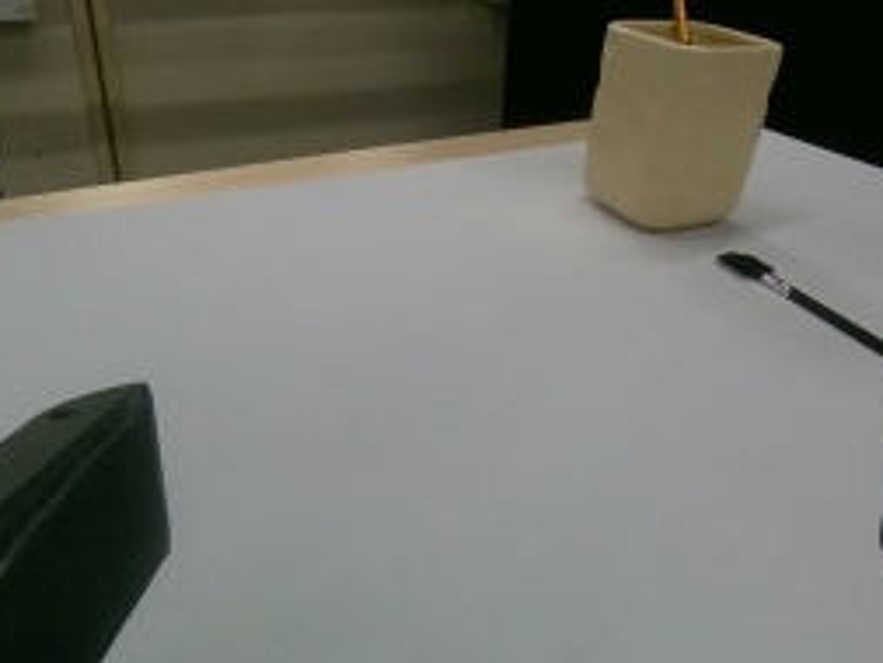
**What width must the gripper clear to close on the cup in m?**
0.10 m

